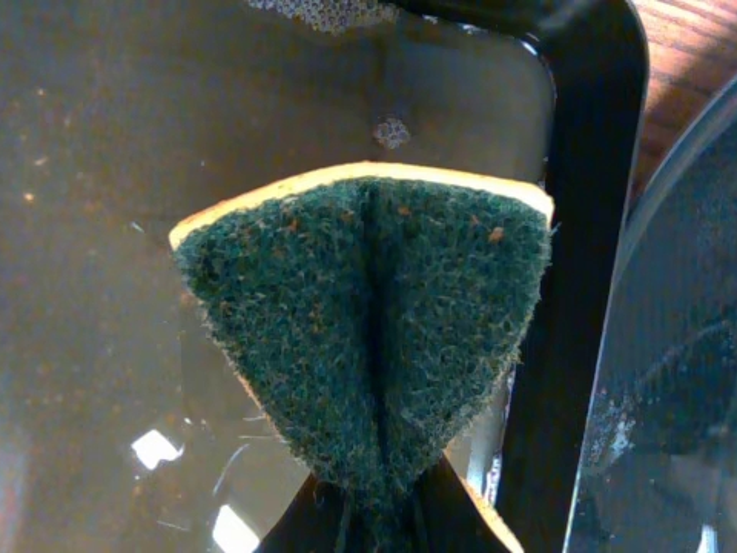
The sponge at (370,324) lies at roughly 7 cm from the camera.
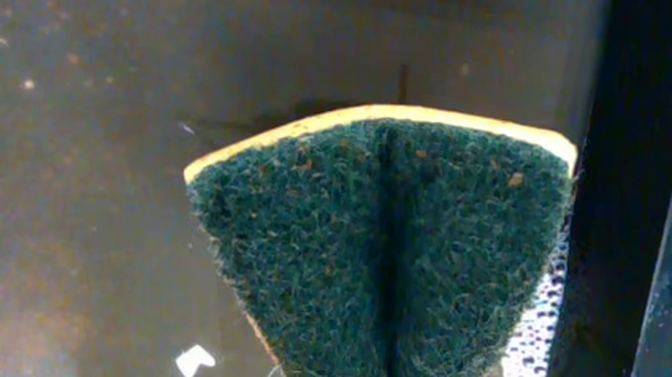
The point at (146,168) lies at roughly 14 cm from the camera.
